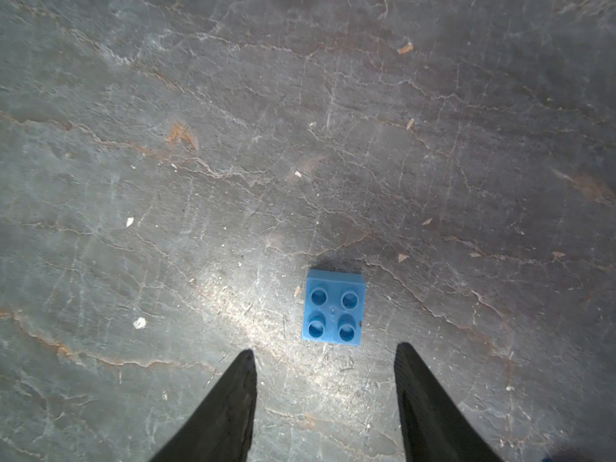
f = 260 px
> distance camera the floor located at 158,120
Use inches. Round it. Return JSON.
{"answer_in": 6}
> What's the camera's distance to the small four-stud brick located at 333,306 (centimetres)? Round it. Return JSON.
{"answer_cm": 14}
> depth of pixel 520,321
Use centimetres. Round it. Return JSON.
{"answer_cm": 15}
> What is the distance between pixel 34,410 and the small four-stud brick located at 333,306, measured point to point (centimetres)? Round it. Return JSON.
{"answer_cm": 21}
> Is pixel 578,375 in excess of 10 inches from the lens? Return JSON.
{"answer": false}
